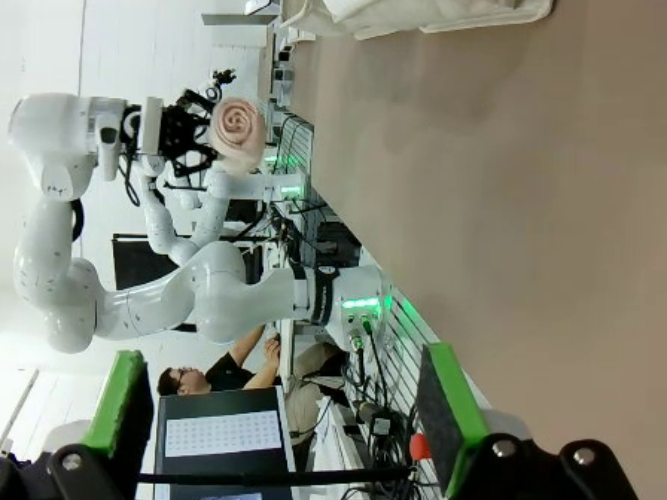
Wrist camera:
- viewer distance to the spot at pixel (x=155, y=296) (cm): 101.6
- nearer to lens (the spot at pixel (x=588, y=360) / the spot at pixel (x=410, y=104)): spot at pixel (x=588, y=360)
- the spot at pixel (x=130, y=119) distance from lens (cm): 70.1
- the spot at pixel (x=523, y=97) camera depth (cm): 41.3
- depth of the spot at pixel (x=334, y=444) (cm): 145.4
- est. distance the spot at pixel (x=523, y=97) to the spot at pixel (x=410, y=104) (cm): 26.5
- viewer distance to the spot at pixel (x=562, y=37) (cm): 35.7
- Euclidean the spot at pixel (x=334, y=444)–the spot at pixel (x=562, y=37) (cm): 131.2
